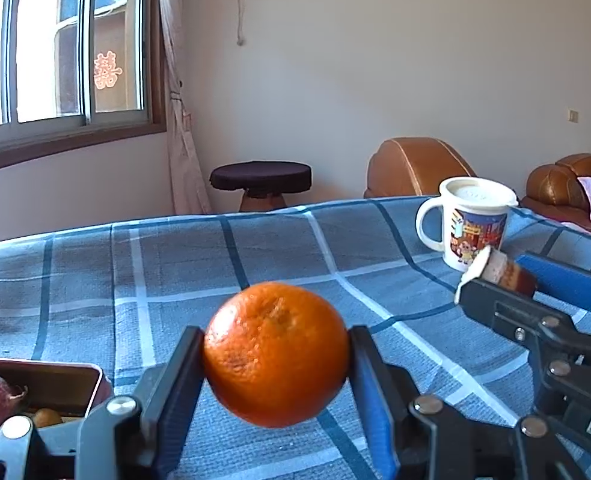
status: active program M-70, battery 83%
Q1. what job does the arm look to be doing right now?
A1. gripping a round orange fruit

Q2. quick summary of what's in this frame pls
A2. A black gripper holds an orange fruit over a table with a blue plaid cloth, with a white mug, a dark stool and brown leather-look seats further back.

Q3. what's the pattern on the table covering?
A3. plaid with light and dark stripes

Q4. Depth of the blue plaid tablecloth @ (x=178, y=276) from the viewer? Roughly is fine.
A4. 36 centimeters

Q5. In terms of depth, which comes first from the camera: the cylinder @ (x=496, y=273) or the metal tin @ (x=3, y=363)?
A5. The cylinder

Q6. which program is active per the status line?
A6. M-70

